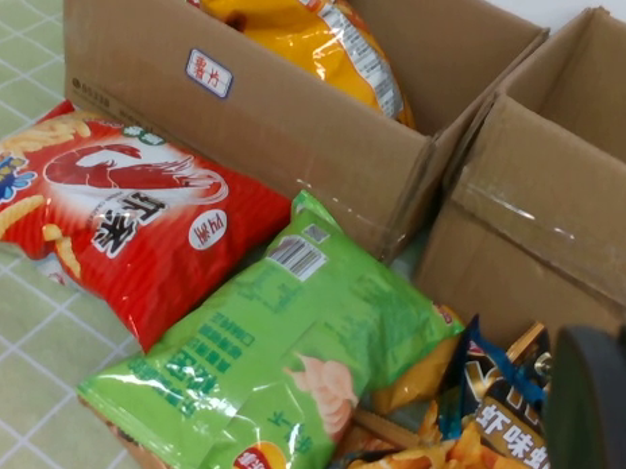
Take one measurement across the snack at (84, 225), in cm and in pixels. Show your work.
Physical span: about 11.3 cm
Endpoints: (55, 278), (140, 128)
Span in pixels = sqrt((140 - 55)^2 + (278 - 128)^2) = 172 px
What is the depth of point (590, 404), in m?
0.10
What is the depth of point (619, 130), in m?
0.64
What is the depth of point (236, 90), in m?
0.57
